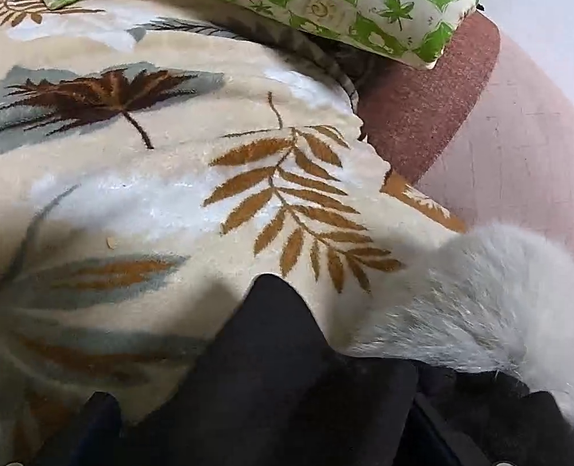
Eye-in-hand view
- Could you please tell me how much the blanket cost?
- I can't tell from the photo.
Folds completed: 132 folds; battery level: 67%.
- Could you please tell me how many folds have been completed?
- 132 folds.
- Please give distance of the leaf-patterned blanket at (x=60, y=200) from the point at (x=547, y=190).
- 16.9 inches
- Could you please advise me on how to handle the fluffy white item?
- Touch it gently and don't pull.
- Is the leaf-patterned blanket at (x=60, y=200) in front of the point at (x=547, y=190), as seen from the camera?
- Yes
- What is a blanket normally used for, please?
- Keeping warm.
